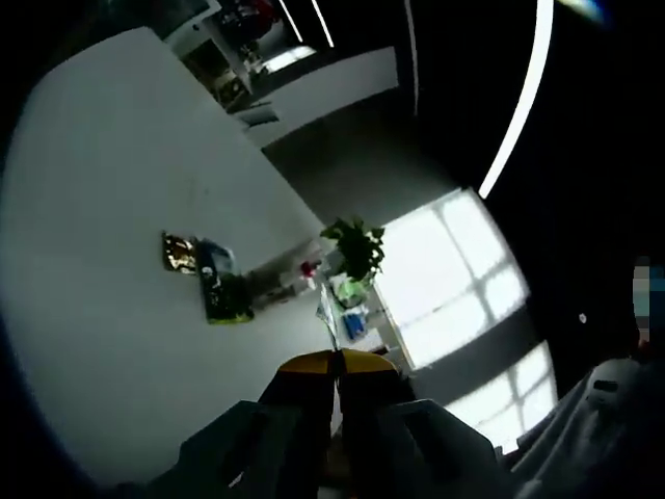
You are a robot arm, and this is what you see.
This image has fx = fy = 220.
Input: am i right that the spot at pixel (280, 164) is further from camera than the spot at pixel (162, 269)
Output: Yep.
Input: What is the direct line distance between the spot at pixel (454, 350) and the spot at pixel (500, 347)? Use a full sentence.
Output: A straight line from the spot at pixel (454, 350) to the spot at pixel (500, 347) would be 2.1 ft long.
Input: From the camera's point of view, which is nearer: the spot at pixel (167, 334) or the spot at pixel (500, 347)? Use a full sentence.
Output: Of the spot at pixel (500, 347) and the spot at pixel (167, 334), the one nearer the lens is the spot at pixel (167, 334).
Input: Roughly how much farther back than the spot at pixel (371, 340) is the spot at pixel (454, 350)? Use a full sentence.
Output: How much farther the spot at pixel (454, 350) is than the spot at pixel (371, 340) from the camera: 2.3 ft.
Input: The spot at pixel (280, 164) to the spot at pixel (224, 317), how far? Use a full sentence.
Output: The Euclidean distance from the spot at pixel (280, 164) to the spot at pixel (224, 317) measures 11.1 ft.
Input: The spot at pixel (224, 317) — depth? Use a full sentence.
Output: Along the camera's viewing axis, the spot at pixel (224, 317) is 1.0 ft out.
